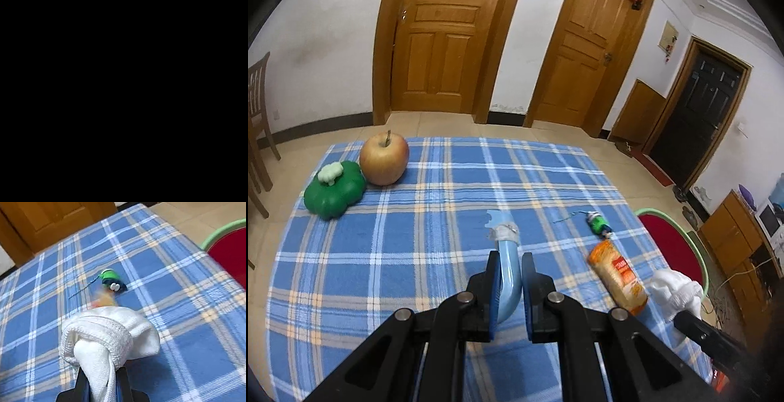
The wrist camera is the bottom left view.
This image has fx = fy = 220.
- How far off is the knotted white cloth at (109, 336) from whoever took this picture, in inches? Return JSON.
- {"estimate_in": 4.4}
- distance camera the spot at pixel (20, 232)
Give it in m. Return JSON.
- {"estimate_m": 1.842}
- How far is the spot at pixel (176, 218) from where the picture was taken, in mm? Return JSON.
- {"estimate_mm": 1473}
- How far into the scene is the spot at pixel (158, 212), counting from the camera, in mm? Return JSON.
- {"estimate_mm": 1640}
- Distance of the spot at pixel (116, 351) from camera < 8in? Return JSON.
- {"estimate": true}
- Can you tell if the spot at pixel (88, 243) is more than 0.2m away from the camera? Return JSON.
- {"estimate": true}
